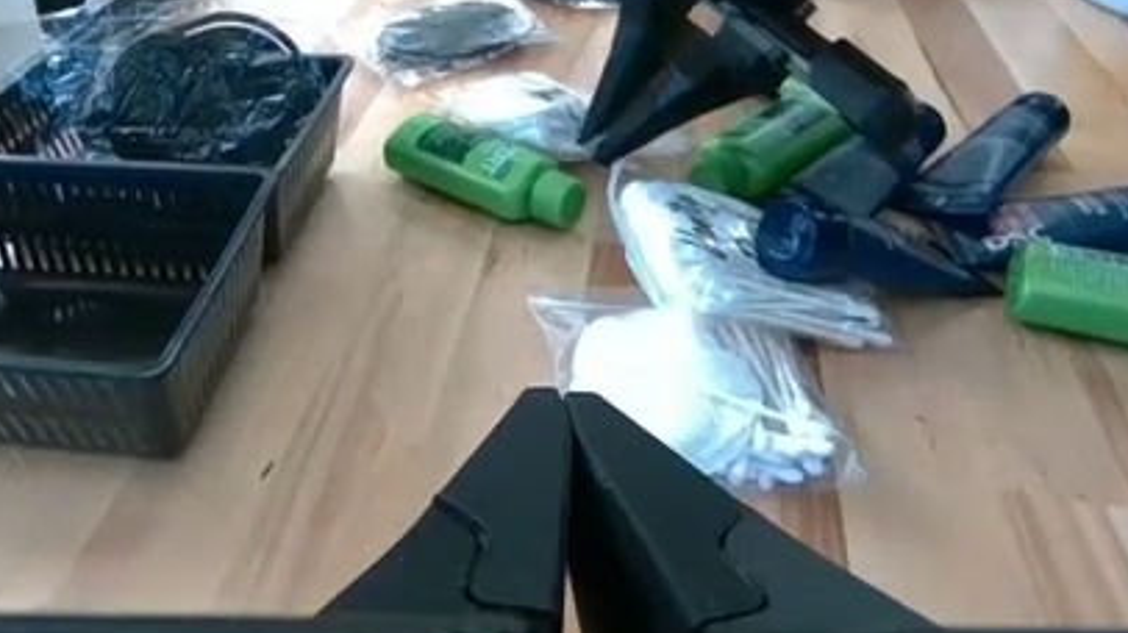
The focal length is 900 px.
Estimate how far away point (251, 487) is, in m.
0.293
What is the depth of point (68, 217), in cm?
36.9
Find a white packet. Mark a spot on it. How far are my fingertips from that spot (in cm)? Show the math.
Where the fingertips would meet: at (558, 446), depth ≈ 11.0 cm
White packet: at (701, 376), depth ≈ 29.6 cm
Ahead = object depth - fingertip depth = 29.6 - 11.0 = 18.6 cm
Right of the fingertips ≈ 6.4 cm
Down from the fingertips ≈ 1.0 cm
Straight-line distance = sqrt(ahead^2 + right^2 + down^2) = sqrt(18.6^2 + 6.4^2 + 1.0^2) = 19.7 cm
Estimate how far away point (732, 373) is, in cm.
29.9
